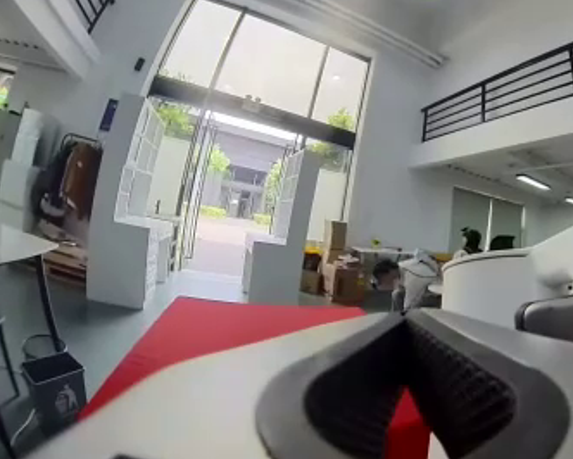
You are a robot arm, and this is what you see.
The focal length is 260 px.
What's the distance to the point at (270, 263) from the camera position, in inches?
approx. 118 in

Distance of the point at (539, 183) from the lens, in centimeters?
approx. 298 cm

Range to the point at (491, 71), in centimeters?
approx. 256 cm

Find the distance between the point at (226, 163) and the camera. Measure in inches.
approx. 162 in

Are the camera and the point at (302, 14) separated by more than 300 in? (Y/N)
N

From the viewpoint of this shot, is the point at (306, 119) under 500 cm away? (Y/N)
Y

